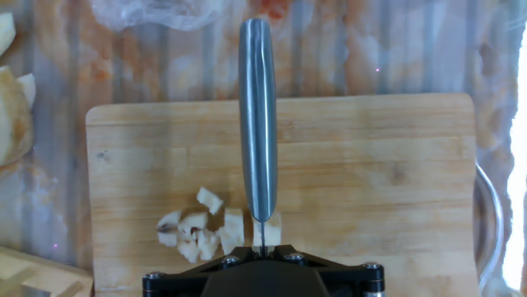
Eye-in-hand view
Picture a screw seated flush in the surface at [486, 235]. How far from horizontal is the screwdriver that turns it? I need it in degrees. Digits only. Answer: 89
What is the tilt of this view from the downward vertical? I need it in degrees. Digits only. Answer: 1
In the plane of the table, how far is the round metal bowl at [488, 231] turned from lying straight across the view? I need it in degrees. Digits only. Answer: 88
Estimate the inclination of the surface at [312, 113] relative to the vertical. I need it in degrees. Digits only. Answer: 90
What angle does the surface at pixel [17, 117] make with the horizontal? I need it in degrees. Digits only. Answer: 80
